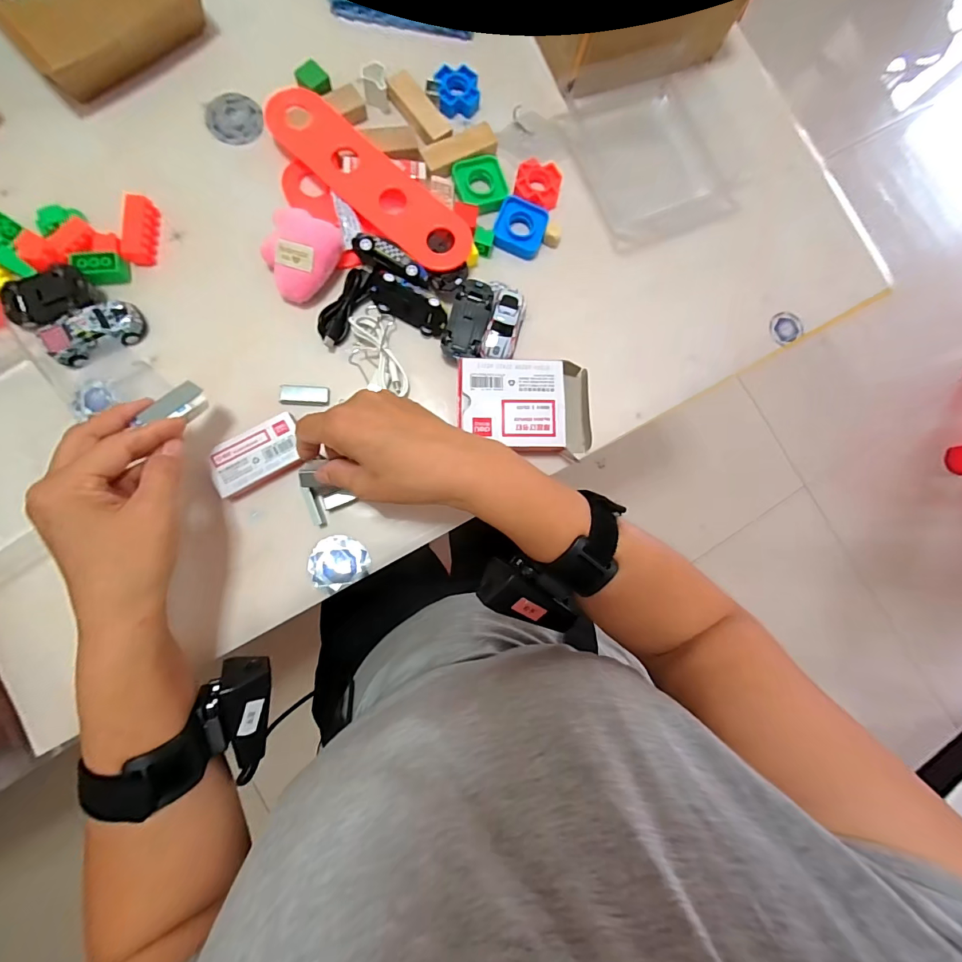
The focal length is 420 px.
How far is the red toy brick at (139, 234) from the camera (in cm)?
32.2
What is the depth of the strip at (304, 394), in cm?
33.1
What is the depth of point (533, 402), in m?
0.326
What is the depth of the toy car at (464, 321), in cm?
34.4
